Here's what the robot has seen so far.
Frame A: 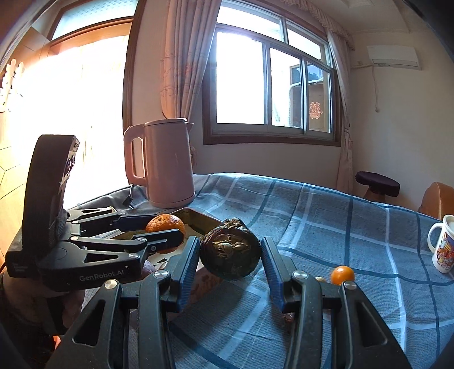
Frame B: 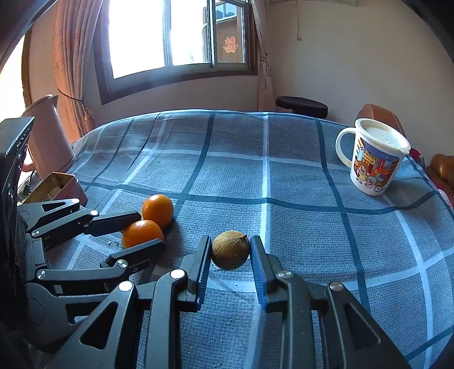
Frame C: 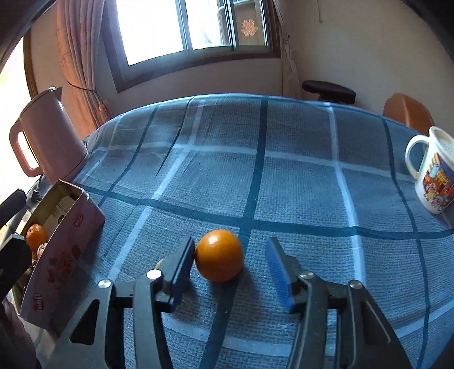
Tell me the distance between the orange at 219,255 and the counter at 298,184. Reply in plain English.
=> About 12.2 cm.
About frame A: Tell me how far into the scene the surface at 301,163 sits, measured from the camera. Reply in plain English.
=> Maybe 168.4 cm.
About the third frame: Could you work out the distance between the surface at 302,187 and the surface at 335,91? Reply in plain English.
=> It's about 175.4 cm.
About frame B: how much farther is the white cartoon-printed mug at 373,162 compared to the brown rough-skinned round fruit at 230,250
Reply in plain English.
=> Roughly 6.8 cm farther from the camera.
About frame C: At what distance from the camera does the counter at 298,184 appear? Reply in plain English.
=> About 18.1 cm from the camera.
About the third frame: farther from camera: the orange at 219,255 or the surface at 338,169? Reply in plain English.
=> Probably the surface at 338,169.
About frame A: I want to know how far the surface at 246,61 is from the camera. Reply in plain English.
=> It's roughly 117.2 cm from the lens.
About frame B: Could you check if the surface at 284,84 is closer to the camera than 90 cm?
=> No.
